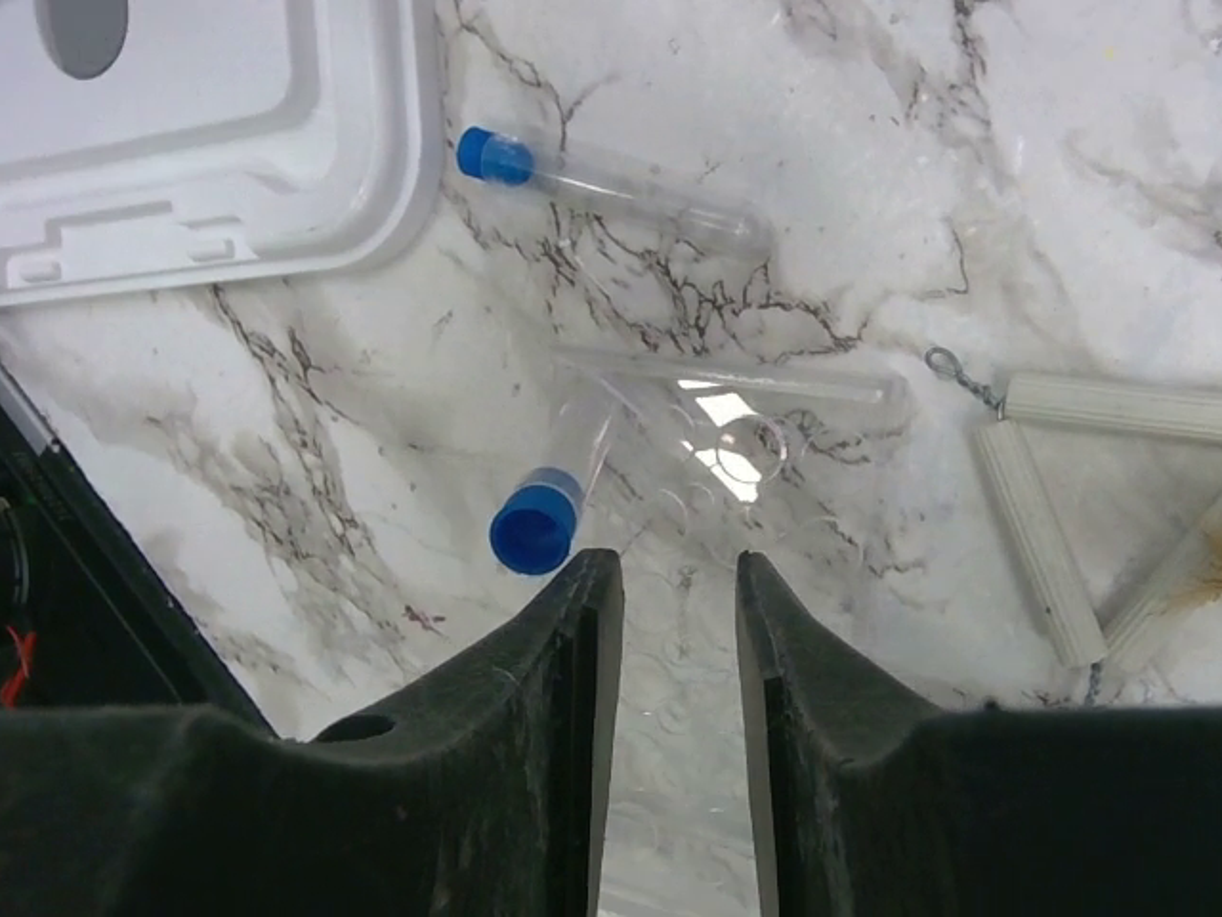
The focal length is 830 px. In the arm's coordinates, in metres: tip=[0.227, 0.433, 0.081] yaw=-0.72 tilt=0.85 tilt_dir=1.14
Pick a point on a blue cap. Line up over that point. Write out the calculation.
Blue cap: at (495, 157)
Going straight down, the gripper lands at: (765, 521)
Error right in the image ≈ -0.065 m
Error up in the image ≈ 0.093 m
Image right, in the arm's axes = (cos(yaw), sin(yaw)) = (cos(-0.72), sin(-0.72)) = (0.752, -0.659)
Image up, in the arm's axes = (-sin(yaw), cos(yaw)) = (0.659, 0.752)
Move = error right · image right + error up · image up = -0.065 · (0.752, -0.659) + 0.093 · (0.659, 0.752) = (0.012, 0.113) m
Goal = tip + move = (0.227, 0.433) + (0.012, 0.113) = (0.239, 0.546) m
Distance to move = √(0.012² + 0.113²) = 0.114 m
Lined up before moving (within 0.02 m)? 0.114 ≥ 0.02, so no
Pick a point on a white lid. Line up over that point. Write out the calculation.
White lid: at (231, 161)
Going straight down, the gripper lands at: (765, 521)
Error right in the image ≈ -0.151 m
Error up in the image ≈ 0.101 m
Image right, in the arm's axes = (cos(yaw), sin(yaw)) = (cos(-0.72), sin(-0.72)) = (0.752, -0.659)
Image up, in the arm's axes = (-sin(yaw), cos(yaw)) = (0.659, 0.752)
Move = error right · image right + error up · image up = -0.151 · (0.752, -0.659) + 0.101 · (0.659, 0.752) = (-0.047, 0.175) m
Goal = tip + move = (0.227, 0.433) + (-0.047, 0.175) = (0.180, 0.608) m
Distance to move = √((-0.047)² + 0.175²) = 0.181 m
Lined up before moving (within 0.02 m)? 0.181 ≥ 0.02, so no
